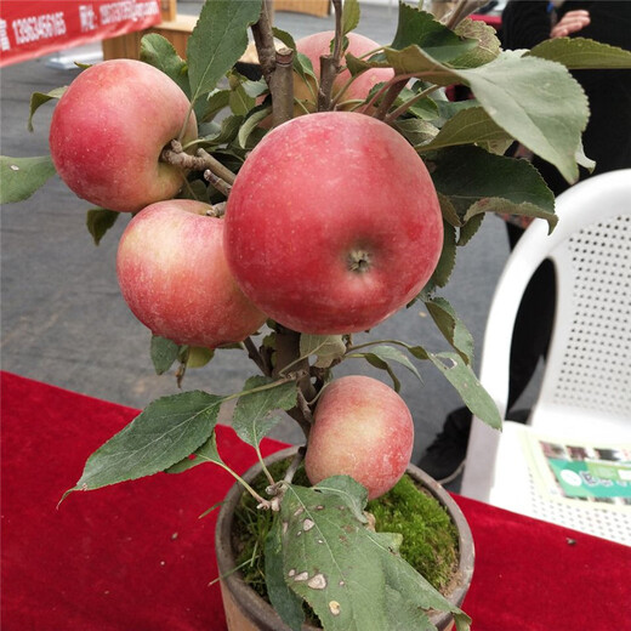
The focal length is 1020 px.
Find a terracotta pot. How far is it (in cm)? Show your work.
Location: (266, 614)
Edges: (220, 570), (472, 541)
Span in pixels = sqrt((472 - 220)^2 + (570 - 541)^2) = 254 px
Real span ≈ 13.9 cm
Depth = focal length * real span / span in pixels = 1020 * 13.9 / 254 = 55.8 cm
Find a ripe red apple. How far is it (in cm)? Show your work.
Location: (331, 223)
Edges: (302, 330), (363, 117)
Span in pixels = sqrt((363 - 302)^2 + (330 - 117)^2) = 222 px
Real span ≈ 9.1 cm
Depth = focal length * real span / span in pixels = 1020 * 9.1 / 222 = 41.8 cm
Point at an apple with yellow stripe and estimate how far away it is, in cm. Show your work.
Location: (182, 277)
Edges: (141, 211), (226, 342)
Span in pixels = sqrt((226 - 141)^2 + (342 - 211)^2) = 156 px
Real span ≈ 7.2 cm
Depth = focal length * real span / span in pixels = 1020 * 7.2 / 156 = 47.1 cm
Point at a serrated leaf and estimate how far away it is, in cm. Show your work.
Location: (516, 100)
Edges: (387, 49), (581, 131)
Span in pixels = sqrt((581 - 387)^2 + (131 - 49)^2) = 211 px
Real span ≈ 8.0 cm
Depth = focal length * real span / span in pixels = 1020 * 8.0 / 211 = 38.7 cm
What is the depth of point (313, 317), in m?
0.427
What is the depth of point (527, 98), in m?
0.389
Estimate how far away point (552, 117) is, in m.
0.386
